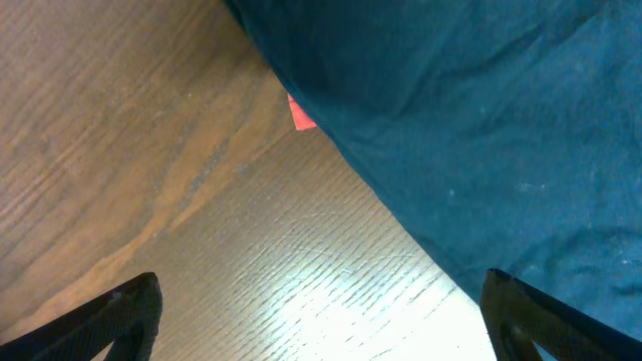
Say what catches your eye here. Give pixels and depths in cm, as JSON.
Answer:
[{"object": "navy garment", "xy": [482, 119], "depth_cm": 20.4}]

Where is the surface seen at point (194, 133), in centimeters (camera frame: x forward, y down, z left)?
(21.6, -3.0, 8.2)

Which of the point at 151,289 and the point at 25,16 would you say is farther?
the point at 25,16

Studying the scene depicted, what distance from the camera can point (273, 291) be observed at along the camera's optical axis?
0.228 meters

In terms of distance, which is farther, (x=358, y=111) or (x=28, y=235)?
(x=28, y=235)

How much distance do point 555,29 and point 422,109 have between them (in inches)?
3.49

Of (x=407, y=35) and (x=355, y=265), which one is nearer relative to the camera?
(x=407, y=35)

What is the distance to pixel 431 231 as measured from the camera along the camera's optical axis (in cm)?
21.7

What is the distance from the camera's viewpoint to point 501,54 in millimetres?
197

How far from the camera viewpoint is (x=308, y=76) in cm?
20.5

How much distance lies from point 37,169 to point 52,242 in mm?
52

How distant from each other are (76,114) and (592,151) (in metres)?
0.338

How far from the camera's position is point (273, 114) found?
8.37 inches

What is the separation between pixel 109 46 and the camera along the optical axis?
0.211m

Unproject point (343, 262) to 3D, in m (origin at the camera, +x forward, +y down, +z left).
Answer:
(0.224, 0.057, -0.018)

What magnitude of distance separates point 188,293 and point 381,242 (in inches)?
5.55

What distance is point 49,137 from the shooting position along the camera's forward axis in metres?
0.219

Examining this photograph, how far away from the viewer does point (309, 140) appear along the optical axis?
21.4cm
